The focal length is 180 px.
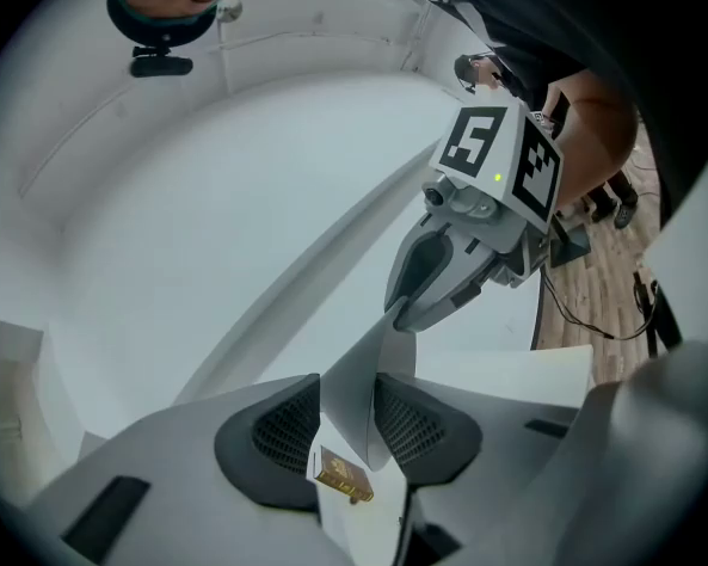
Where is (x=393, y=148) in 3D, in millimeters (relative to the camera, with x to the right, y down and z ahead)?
(241, -803, 926)

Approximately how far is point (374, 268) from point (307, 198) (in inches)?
16.27

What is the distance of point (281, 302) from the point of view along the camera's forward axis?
0.68 m

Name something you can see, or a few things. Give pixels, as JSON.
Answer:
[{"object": "book", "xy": [345, 479]}]

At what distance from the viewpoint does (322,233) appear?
2.086ft

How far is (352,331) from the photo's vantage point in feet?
2.32

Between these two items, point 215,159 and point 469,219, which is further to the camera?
point 215,159

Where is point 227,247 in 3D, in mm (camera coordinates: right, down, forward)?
(-437, -124, 539)

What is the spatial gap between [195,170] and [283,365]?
0.99 m

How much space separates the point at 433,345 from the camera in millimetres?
755

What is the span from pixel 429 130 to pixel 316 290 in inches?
61.18

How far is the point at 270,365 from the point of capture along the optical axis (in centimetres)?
59.6

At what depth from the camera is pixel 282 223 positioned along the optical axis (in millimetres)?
611

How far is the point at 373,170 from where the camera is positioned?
2.662 ft

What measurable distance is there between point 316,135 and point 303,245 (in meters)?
0.73

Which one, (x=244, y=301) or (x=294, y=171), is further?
(x=294, y=171)

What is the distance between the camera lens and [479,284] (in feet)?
0.40

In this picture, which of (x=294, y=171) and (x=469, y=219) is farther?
(x=294, y=171)
